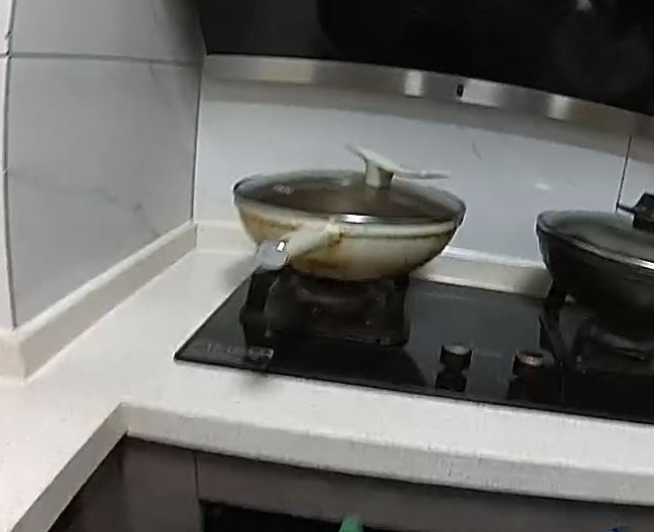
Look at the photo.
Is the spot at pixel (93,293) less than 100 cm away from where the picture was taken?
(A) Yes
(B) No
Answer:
A
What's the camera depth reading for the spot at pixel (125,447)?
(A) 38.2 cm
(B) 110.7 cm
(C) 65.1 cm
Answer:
C
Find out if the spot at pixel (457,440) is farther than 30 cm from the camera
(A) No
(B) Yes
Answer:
B
